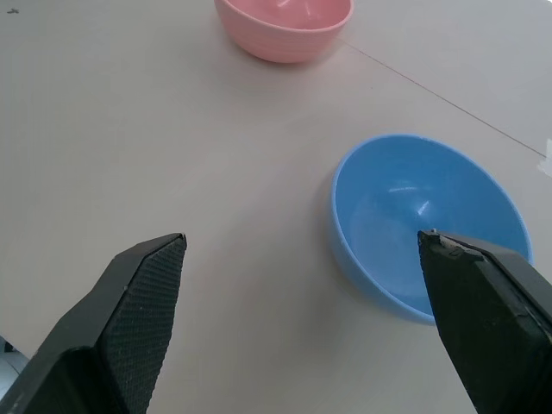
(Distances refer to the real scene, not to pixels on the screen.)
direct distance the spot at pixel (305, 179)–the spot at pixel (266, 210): 4.4 cm.
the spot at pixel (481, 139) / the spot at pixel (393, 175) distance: 15.6 cm.
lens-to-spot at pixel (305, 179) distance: 27.2 cm.
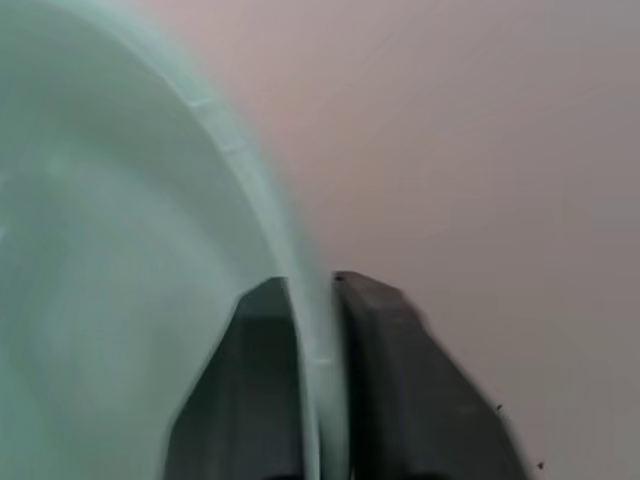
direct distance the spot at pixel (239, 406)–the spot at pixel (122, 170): 6.2 cm.
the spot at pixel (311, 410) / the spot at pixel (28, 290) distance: 7.9 cm.
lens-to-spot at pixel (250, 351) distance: 6.5 cm.
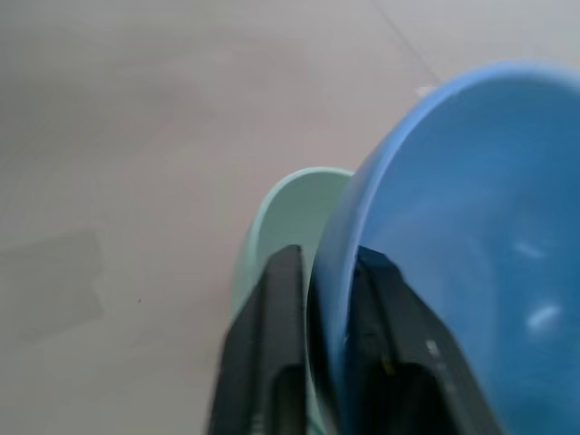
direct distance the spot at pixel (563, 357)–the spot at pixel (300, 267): 13.4 cm.
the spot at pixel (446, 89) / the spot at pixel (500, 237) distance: 9.1 cm.
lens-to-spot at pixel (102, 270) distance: 20.7 cm.
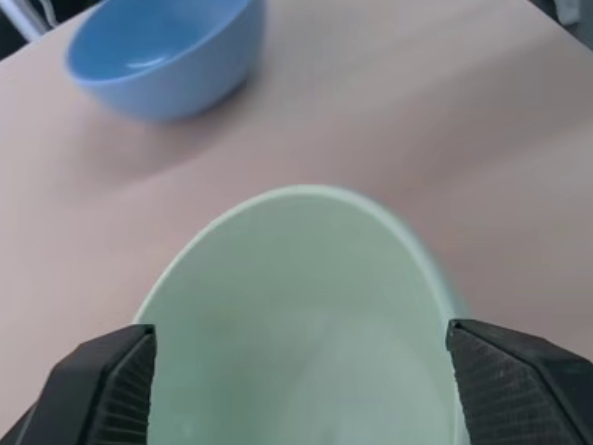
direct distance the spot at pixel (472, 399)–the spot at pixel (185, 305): 13.8 cm.
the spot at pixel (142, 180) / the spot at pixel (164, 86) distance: 6.4 cm.
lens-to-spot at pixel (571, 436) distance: 6.5 cm.
